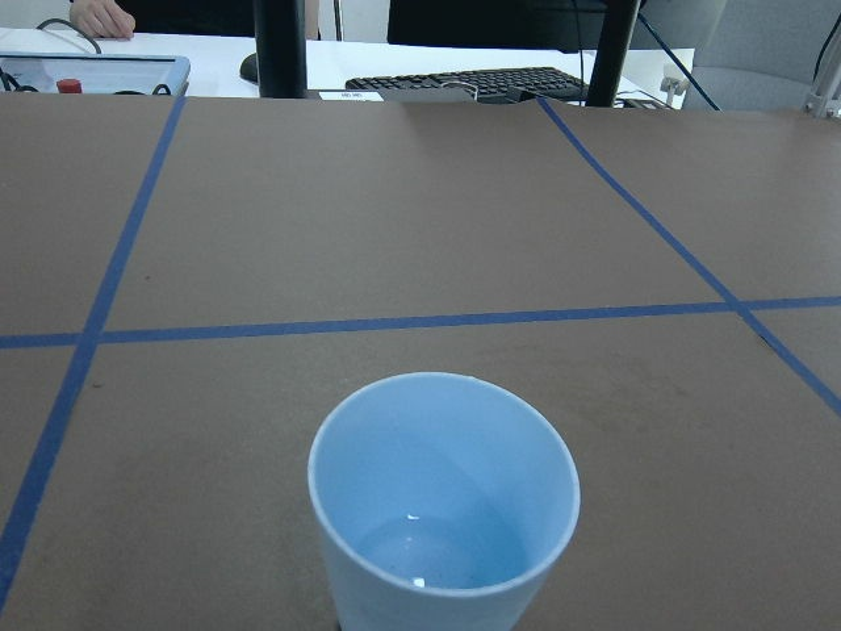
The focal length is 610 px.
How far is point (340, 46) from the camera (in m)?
1.212
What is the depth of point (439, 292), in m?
0.389
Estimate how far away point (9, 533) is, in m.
0.233
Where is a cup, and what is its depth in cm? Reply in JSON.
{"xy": [444, 496], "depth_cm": 22.4}
